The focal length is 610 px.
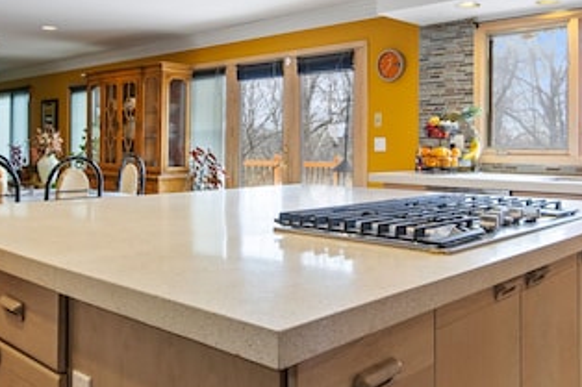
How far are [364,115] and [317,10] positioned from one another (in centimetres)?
105

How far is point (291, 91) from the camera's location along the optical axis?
560cm

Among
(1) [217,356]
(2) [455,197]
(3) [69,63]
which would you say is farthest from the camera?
(3) [69,63]

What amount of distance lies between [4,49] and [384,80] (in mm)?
5163

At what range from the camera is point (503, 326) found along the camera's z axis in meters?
1.30

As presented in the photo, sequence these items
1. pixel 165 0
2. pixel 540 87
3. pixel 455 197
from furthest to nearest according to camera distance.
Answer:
pixel 165 0
pixel 540 87
pixel 455 197

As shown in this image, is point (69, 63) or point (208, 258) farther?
point (69, 63)

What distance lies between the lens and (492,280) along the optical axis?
1.16 meters

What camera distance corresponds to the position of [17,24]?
19.6ft

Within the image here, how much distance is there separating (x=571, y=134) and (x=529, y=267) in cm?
314

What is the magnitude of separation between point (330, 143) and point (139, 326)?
14.6ft

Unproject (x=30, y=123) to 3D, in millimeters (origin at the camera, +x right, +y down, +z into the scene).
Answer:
(-3951, -1087, 9244)

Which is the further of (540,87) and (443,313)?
(540,87)

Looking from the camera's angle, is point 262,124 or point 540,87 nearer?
point 540,87

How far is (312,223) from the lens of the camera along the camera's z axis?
1.53 metres

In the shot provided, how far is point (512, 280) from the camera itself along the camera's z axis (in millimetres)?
1336

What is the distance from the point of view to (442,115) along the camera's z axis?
4568 millimetres

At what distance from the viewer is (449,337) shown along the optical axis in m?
1.14

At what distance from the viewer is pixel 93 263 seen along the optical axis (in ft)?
3.77

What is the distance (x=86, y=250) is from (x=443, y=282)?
72 cm

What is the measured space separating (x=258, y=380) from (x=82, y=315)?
0.47 meters

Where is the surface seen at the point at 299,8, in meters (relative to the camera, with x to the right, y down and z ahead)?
(0.08, -1.64, 5.22)

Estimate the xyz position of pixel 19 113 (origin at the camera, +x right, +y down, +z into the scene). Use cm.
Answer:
(-426, -127, 954)
